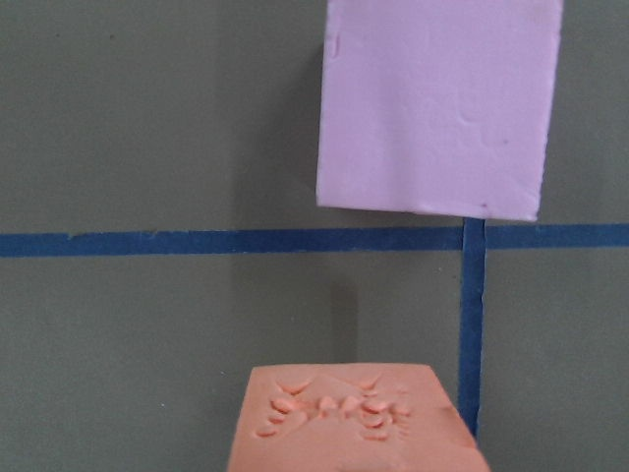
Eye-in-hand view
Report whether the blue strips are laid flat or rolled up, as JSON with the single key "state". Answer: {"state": "laid flat"}
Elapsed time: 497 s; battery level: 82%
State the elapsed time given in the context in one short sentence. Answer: The elapsed time is 497 s.
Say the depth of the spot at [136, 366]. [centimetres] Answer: The spot at [136, 366] sits about 19.5cm away.
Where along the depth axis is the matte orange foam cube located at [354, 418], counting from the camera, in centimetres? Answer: That's 12.0cm.
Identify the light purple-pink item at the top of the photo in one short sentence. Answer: It is a light purple-pink block with a smooth, matte surface.
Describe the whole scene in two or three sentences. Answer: A grey surface is marked with blue lines that meet in a junction. A light purple-pink block is at the top, and a salmon-orange block with a dented, marked face is at the bottom, partly cut off by the edge of the photo.
